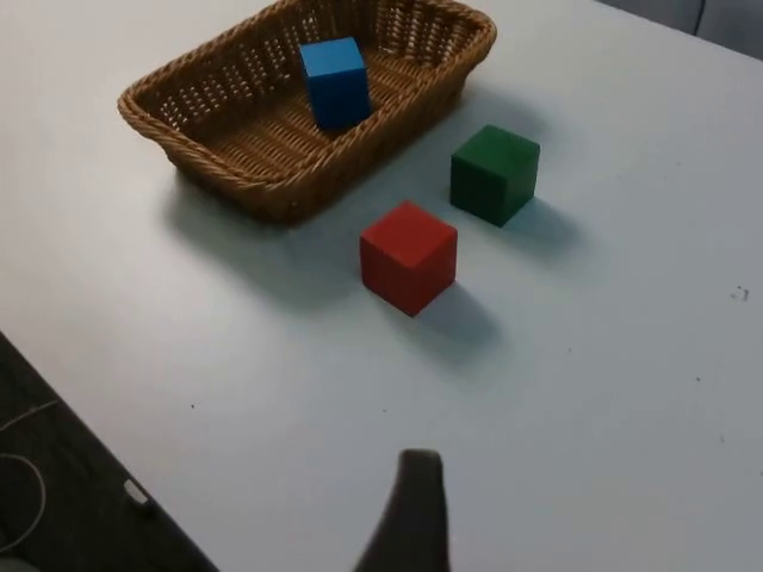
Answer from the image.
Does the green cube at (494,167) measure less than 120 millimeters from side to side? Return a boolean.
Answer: True
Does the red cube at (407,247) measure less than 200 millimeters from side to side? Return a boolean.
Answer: True
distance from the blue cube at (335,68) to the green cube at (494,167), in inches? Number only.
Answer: 6.8
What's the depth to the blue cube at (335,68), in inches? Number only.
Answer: 24.4
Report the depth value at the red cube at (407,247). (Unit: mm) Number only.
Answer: 492
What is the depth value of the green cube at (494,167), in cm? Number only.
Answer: 54.8
